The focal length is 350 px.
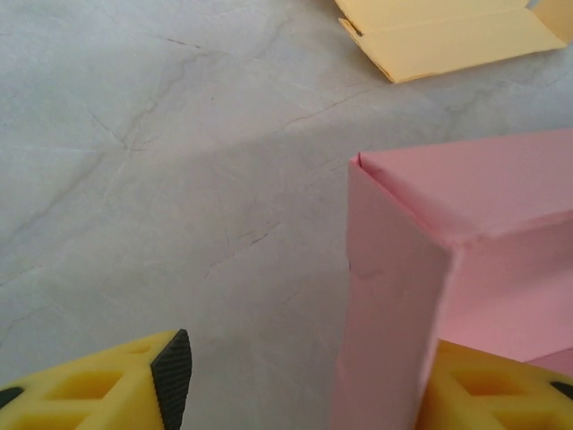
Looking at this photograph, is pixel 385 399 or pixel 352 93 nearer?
pixel 385 399

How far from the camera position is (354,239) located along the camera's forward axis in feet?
0.270

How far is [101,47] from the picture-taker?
6.78 inches

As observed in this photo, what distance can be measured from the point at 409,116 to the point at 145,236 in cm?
14.8

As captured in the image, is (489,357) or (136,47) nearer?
(489,357)

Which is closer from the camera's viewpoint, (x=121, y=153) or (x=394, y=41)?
(x=121, y=153)

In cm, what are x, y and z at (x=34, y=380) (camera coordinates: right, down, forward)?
(-4.6, 3.1, 6.5)

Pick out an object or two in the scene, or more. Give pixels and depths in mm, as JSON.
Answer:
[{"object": "folded pink corner wall", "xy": [394, 296], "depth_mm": 66}]

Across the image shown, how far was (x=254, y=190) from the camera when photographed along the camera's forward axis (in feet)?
0.514

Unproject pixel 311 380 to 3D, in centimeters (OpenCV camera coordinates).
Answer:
(1.1, 6.1, 13.0)

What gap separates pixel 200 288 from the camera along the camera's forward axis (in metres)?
0.136

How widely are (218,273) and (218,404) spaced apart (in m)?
0.046

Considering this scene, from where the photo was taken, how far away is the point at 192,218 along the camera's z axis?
14.6 cm

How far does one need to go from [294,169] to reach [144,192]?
0.067m

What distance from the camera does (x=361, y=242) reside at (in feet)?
0.259

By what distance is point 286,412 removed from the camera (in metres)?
0.125

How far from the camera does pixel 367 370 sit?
84 mm

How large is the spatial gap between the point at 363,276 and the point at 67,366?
0.210 ft
